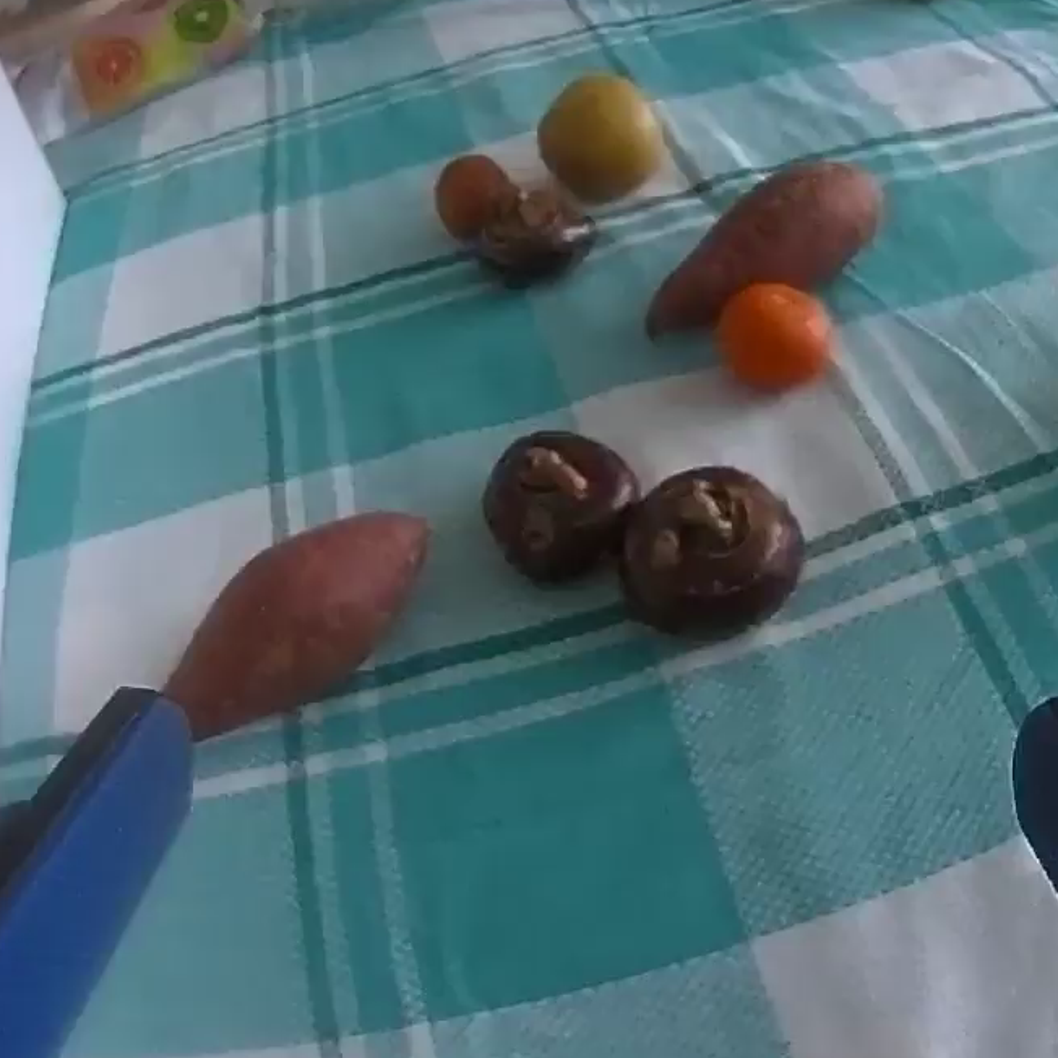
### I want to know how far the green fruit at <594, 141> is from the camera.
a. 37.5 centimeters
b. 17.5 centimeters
a

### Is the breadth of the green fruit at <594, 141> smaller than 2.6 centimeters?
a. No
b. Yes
a

